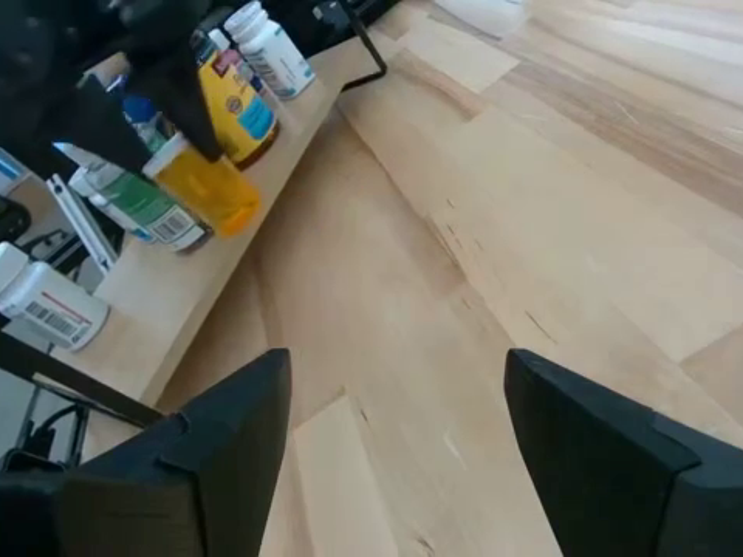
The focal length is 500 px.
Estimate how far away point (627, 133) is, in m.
0.284
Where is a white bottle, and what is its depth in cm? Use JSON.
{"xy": [39, 299], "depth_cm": 38.6}
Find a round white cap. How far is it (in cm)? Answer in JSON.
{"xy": [5, 262], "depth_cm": 37.3}
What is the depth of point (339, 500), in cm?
24.6
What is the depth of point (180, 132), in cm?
29.1
